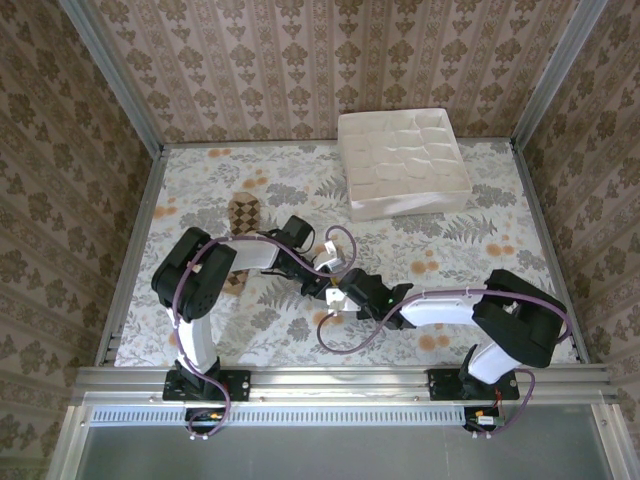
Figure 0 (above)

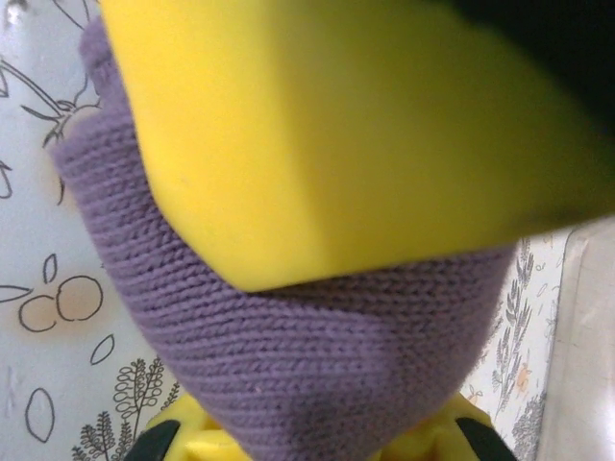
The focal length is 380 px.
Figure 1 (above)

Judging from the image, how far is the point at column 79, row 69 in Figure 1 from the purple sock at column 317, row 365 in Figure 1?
2.4 in.
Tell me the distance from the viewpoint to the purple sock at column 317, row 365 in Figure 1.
1.7 in.
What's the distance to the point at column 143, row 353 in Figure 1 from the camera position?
3.1 in.
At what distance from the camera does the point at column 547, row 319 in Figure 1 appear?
9.1 in.
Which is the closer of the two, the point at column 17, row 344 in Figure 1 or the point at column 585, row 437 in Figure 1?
The point at column 17, row 344 in Figure 1.
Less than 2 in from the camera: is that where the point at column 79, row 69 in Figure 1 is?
No.
